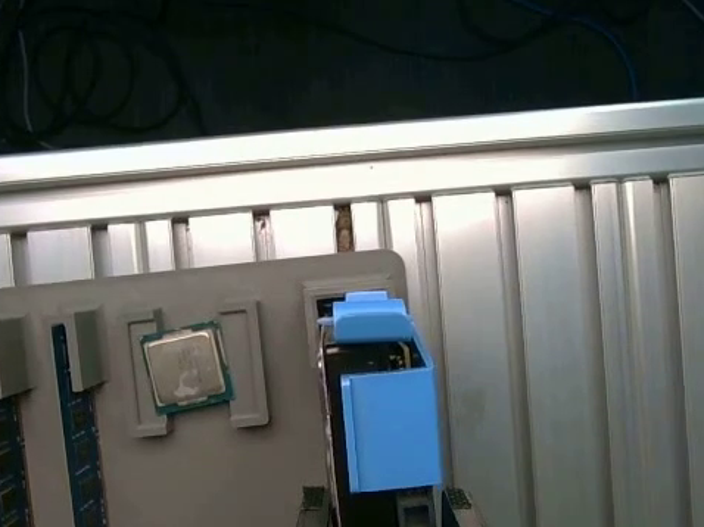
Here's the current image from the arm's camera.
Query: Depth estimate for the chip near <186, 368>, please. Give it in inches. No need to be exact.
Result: I'd say 10 inches.
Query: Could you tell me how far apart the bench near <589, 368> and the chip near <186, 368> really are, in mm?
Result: My estimate is 196 millimetres.
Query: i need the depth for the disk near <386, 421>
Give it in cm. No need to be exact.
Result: Around 13 centimetres.
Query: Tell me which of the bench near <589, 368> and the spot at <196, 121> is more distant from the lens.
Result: The spot at <196, 121>.
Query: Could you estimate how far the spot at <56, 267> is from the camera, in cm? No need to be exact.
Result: Depth: 28 centimetres.
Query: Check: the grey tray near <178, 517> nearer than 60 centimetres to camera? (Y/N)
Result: Y.
